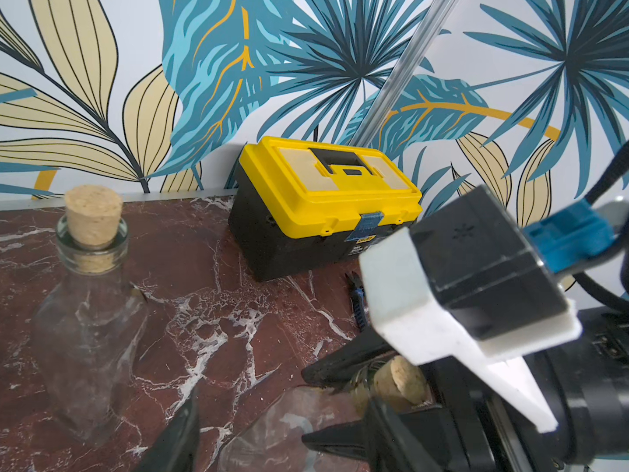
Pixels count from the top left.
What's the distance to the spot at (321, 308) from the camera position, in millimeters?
537 mm or so.

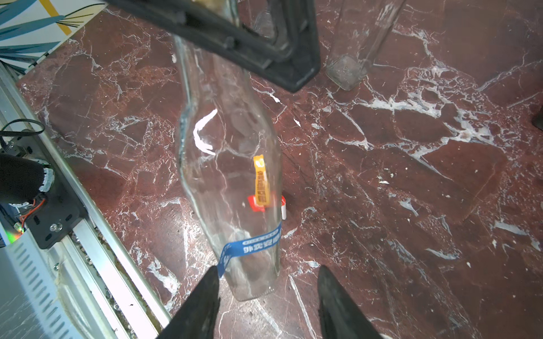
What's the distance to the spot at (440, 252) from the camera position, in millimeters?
233 mm or so.

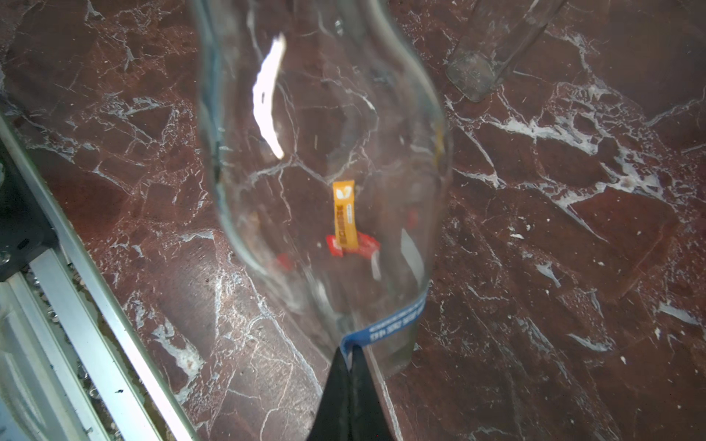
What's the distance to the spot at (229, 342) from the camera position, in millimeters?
215 mm or so.

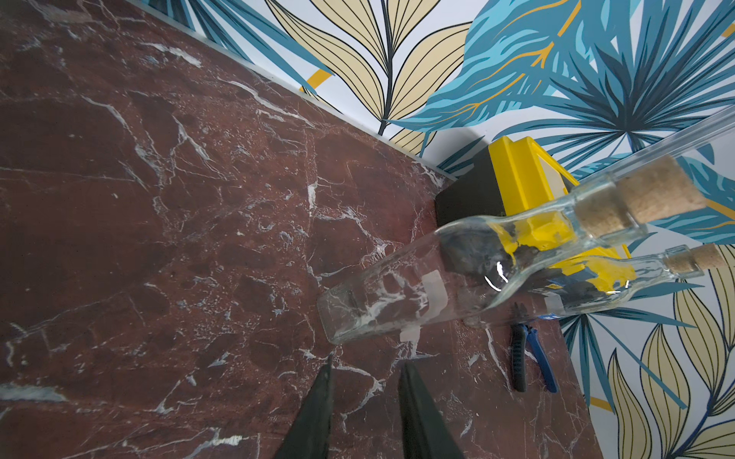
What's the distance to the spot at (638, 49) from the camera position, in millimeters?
404 mm or so.

